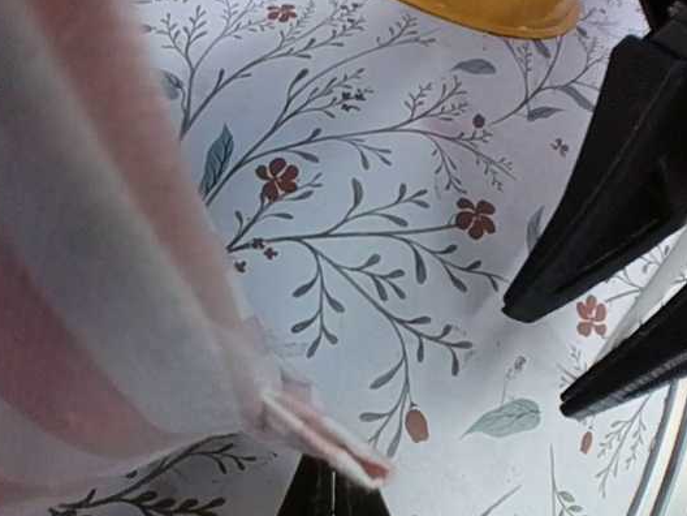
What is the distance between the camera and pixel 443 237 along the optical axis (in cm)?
15.3

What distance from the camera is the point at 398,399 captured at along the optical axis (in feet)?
0.425

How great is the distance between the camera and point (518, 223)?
0.164 meters

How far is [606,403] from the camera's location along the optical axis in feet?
0.288

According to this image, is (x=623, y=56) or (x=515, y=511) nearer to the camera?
(x=623, y=56)

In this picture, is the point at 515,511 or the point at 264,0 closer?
the point at 515,511

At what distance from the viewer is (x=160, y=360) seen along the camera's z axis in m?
0.110

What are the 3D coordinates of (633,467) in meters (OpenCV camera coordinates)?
(0.115, 0.084, 0.138)

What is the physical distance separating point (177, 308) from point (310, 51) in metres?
0.119

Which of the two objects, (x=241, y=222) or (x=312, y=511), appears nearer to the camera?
(x=312, y=511)

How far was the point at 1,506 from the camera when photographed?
0.288 ft

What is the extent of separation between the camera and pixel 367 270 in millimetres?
142

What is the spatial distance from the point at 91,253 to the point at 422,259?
103mm

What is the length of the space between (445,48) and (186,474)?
0.663 feet

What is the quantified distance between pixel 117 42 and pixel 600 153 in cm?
17.0

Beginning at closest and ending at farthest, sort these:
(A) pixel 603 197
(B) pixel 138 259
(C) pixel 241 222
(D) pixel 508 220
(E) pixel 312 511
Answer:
(E) pixel 312 511
(A) pixel 603 197
(B) pixel 138 259
(C) pixel 241 222
(D) pixel 508 220

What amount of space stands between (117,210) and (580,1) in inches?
12.84

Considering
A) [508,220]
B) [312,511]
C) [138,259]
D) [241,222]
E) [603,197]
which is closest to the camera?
[312,511]

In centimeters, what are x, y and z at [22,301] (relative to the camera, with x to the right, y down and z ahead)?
(-8.8, 1.3, 10.0)

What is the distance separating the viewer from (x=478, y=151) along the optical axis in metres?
0.172

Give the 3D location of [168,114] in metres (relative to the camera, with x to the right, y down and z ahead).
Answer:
(-0.063, -0.051, 0.146)

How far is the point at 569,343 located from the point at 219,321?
0.407ft

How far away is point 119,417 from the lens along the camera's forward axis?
10.5 cm
